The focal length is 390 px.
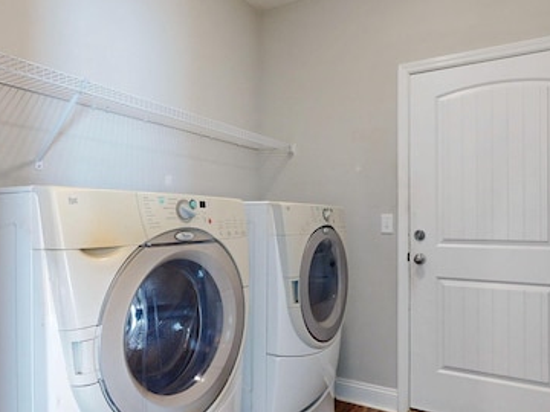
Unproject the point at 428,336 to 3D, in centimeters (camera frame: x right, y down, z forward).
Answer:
(85, 72, 202)

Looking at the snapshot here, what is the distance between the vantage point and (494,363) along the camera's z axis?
1822 millimetres

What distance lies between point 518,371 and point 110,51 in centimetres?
242

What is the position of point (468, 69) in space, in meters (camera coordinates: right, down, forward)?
(1.01, -0.71, 1.94)

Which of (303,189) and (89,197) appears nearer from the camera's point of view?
(89,197)

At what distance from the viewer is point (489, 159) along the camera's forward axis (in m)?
1.86

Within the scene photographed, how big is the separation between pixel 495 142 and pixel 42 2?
2033mm

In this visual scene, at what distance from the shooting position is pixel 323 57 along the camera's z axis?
244 centimetres

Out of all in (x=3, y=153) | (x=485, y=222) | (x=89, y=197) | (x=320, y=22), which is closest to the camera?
(x=89, y=197)

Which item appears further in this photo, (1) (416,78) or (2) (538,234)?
(1) (416,78)

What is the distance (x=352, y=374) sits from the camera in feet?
7.41

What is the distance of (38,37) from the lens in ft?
5.22

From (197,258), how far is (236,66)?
1.72m

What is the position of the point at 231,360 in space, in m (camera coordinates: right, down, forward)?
(-0.13, 0.48, 1.22)

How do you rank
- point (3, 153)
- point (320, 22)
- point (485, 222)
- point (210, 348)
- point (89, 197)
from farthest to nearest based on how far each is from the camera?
point (320, 22), point (485, 222), point (3, 153), point (210, 348), point (89, 197)

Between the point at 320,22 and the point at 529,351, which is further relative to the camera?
the point at 320,22

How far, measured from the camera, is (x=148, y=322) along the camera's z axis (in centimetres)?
105

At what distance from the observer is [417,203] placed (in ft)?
6.79

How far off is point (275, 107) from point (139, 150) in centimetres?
101

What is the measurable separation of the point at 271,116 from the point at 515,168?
1.53 meters

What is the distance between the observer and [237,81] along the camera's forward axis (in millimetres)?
2529

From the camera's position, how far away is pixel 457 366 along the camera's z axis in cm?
193

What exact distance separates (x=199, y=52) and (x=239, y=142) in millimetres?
550
